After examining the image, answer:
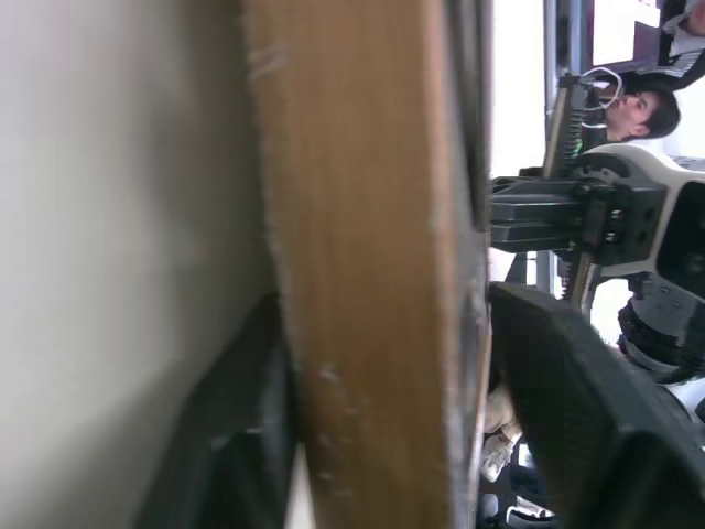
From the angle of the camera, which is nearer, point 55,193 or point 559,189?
point 55,193

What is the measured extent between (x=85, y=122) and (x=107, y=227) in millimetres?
15

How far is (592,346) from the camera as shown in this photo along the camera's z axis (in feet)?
0.224

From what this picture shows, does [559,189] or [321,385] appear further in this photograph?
[559,189]

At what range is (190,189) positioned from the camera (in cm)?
7.3

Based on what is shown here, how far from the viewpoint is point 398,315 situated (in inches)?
2.42

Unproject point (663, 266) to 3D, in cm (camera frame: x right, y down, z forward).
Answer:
(12.4, 0.0, 17.2)

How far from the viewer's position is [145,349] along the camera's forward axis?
6.9 centimetres

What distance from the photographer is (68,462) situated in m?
0.062

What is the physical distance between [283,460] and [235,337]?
22mm

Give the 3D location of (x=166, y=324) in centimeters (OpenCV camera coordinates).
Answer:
(-3.1, 1.0, 7.1)

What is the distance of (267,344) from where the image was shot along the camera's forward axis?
72mm

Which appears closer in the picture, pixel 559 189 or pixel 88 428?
pixel 88 428

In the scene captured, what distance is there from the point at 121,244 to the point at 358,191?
0.037 metres

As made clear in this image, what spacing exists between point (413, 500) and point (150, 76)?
7.8 centimetres

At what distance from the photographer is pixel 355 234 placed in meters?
0.062

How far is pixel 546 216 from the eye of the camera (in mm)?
180

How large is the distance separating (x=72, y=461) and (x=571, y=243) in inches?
7.29

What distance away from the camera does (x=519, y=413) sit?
0.083 meters

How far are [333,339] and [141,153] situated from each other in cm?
4.1

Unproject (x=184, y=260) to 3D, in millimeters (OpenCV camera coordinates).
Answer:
(-28, -1, 73)
